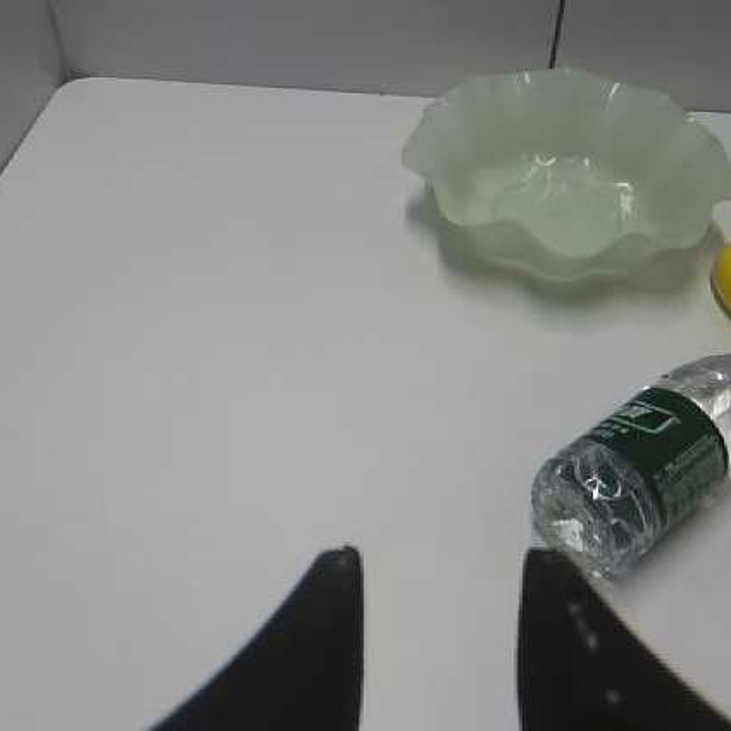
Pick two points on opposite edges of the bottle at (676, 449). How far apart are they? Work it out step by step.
Actual size ≈ 5.5 cm
Edges: (632, 400), (713, 490)
Size in pixels = √((713 - 632)² + (490 - 400)²) = 121 px
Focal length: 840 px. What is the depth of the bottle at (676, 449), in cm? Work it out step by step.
Depth = focal length · actual size / size in pixels = 840 · 5.5 / 121 = 38.2 cm
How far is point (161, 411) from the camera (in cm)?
45.8
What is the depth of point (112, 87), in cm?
68.9
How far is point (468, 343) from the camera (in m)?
0.503
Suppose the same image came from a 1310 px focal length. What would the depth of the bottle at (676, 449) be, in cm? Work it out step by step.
Depth = focal length · actual size / size in pixels = 1310 · 5.5 / 121 = 59.5 cm
